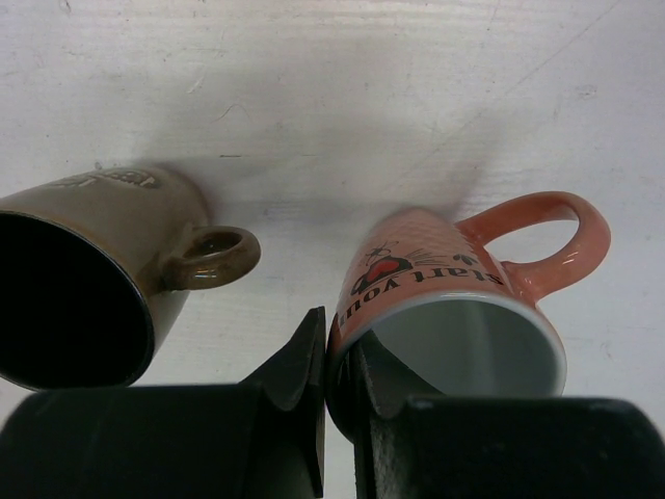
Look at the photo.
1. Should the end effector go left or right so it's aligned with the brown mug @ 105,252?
The brown mug @ 105,252? left.
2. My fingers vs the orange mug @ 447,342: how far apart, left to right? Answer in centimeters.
It's 4.0 cm right.
